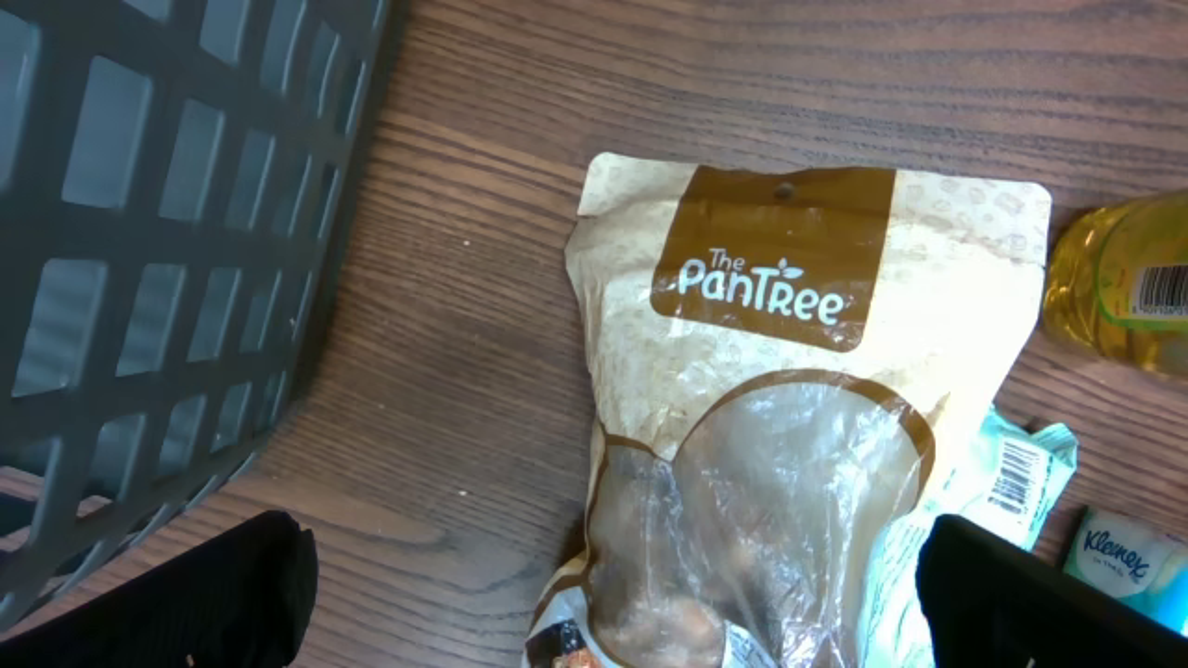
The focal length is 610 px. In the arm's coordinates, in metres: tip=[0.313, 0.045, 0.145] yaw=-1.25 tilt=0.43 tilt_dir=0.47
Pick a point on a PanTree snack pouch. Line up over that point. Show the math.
PanTree snack pouch: pixel (810, 299)
Where the gripper would land: (614, 424)
Offset right in the image ≈ 0.062 m
Offset up in the image ≈ 0.043 m
Image right, in the arm's axes = (cos(yaw), sin(yaw)) = (cos(-1.25), sin(-1.25)) = (0.315, -0.949)
Image up, in the arm's axes = (-sin(yaw), cos(yaw)) = (0.949, 0.315)
Move = offset right × image right + offset up × image up = 0.062 × (0.315, -0.949) + 0.043 × (0.949, 0.315) = (0.060, -0.045) m
Goal = tip + move = (0.313, 0.045) + (0.060, -0.045) = (0.373, 0.000) m
Length of the move = √(0.060² + (-0.045)²) = 0.075 m
Lined up to begin with (within 0.02 m)? 0.075 ≥ 0.02, so no
